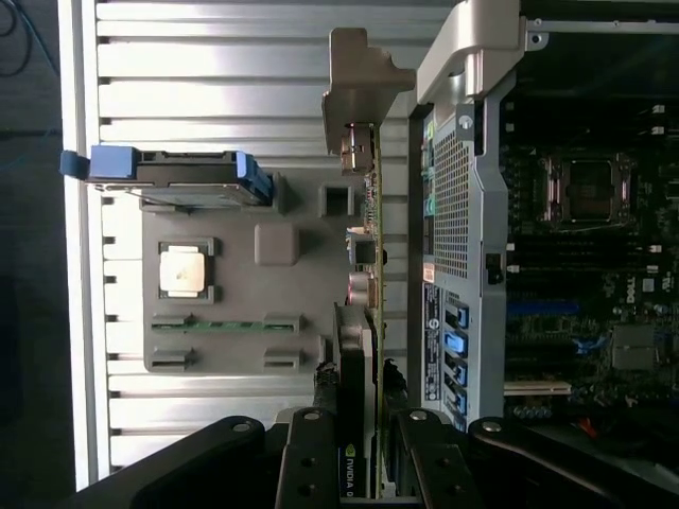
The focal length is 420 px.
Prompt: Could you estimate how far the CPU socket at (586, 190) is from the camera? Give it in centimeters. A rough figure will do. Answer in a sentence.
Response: In this image, the depth of the CPU socket at (586, 190) is roughly 41 centimeters.

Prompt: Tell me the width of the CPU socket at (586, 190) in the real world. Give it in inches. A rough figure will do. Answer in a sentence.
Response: The real width of the CPU socket at (586, 190) is roughly 3 inches.

